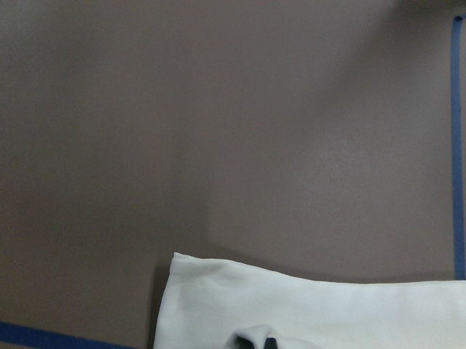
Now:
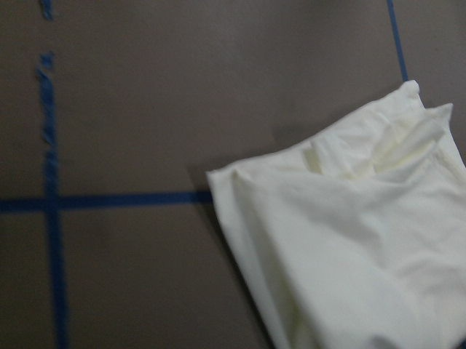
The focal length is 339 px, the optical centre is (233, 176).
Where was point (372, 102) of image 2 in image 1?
[397, 281]
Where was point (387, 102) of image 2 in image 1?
[423, 288]
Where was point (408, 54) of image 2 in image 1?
out of view
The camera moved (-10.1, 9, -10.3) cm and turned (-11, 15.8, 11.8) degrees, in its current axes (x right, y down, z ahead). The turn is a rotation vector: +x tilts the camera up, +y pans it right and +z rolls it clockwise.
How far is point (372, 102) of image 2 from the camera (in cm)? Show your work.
In image 1: (397, 281)
Lens distortion: small
Without the rotation = (397, 281) rotated by (11, -15.8, -11.8) degrees = (299, 185)
Disparity in y = 185 − 102 = 83 px
Pixels from centre = 185 − 176 = 9 px
Depth = (focal length × move down − pixels from centre × move ahead) ÷ disparity = (339 × 9 − 9 × (-10.3)) ÷ 83 = (3051 − (-92.7)) ÷ 83 = 3143.7 ÷ 83 = 37.9 cm
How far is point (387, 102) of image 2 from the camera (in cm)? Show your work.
In image 1: (423, 288)
Lens distortion: small
Without the rotation = (423, 288) rotated by (11, -15.8, -11.8) degrees = (320, 185)
Disparity in y = 185 − 102 = 83 px
Pixels from centre = 185 − 176 = 9 px
Depth = (focal length × move down − pixels from centre × move ahead) ÷ disparity = (339 × 9 − 9 × (-10.3)) ÷ 83 = (3051 − (-92.7)) ÷ 83 = 3143.7 ÷ 83 = 37.9 cm
